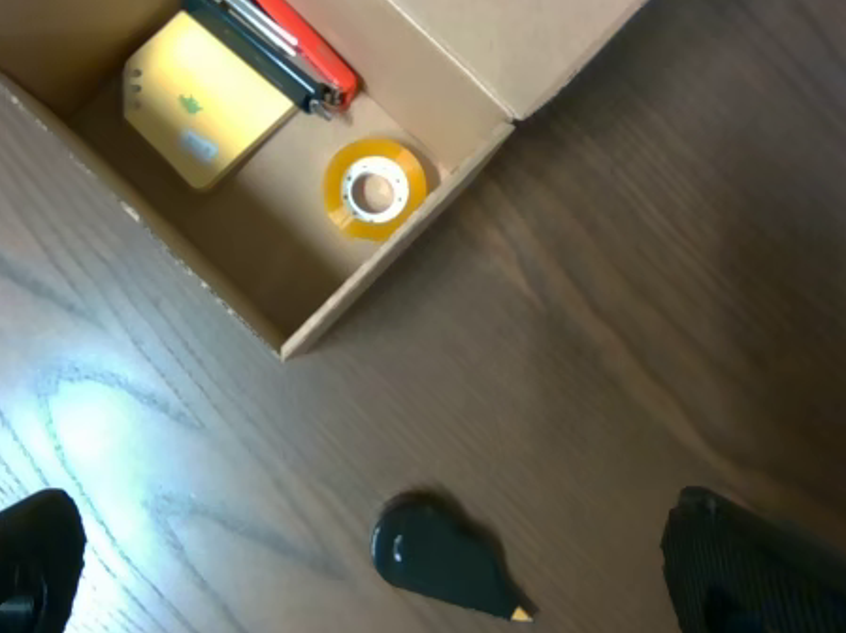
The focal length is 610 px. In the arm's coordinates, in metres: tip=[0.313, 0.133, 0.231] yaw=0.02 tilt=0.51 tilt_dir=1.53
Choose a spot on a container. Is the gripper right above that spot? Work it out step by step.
Container: pixel (500, 32)
Going straight down, the gripper lands at: (351, 412)
Gap right in the image: about 0.057 m
Gap up in the image: about 0.160 m
Image right, in the arm's axes = (cos(yaw), sin(yaw)) = (cos(0.02), sin(0.02)) = (1.000, 0.020)
Image up, in the arm's axes = (-sin(yaw), cos(yaw)) = (-0.020, 1.000)
Move = gap right * image right + gap up * image up = 0.057 * (1.000, 0.020) + 0.160 * (-0.020, 1.000) = (0.054, 0.161) m
Target = tip + move = (0.313, 0.133) + (0.054, 0.161) = (0.367, 0.294) m
Distance to move = sqrt(0.054^2 + 0.161^2) = 0.170 m
Lined up (within 0.02 m)? 0.170 >= 0.02, so no
